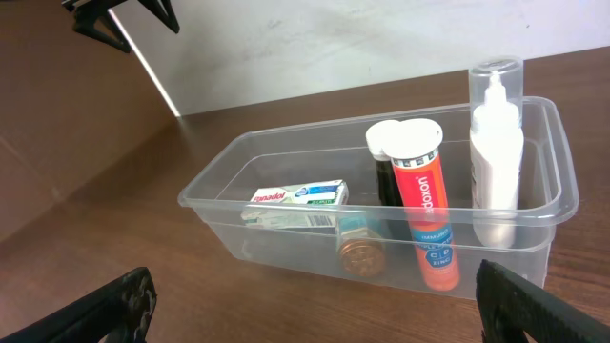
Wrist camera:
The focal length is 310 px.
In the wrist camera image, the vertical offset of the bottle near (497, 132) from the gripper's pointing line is 0.4in up.
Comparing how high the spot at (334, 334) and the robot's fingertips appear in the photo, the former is lower.
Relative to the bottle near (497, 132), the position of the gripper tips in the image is lower.
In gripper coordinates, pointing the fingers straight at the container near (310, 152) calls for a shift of 0.3in right and 2.5in down.
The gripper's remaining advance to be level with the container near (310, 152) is 10.8in.
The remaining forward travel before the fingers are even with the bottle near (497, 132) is 4.9in.
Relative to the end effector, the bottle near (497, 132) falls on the right.
